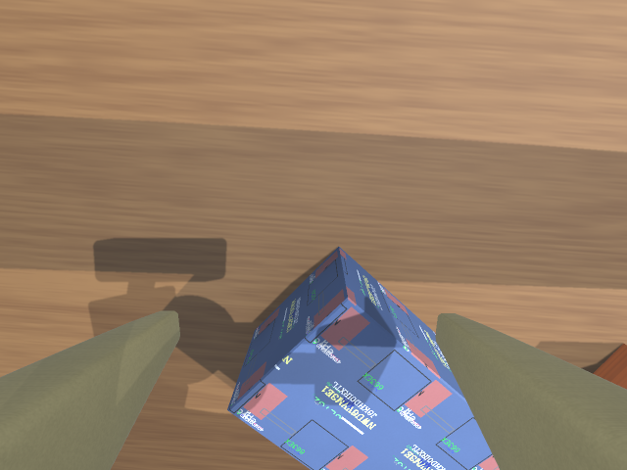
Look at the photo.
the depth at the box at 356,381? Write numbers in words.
Fourteen centimetres.
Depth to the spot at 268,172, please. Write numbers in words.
Nineteen centimetres.
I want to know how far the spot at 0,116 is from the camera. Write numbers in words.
Eighteen centimetres.
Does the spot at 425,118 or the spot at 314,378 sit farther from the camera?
The spot at 425,118.
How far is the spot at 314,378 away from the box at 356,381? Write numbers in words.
Two centimetres.
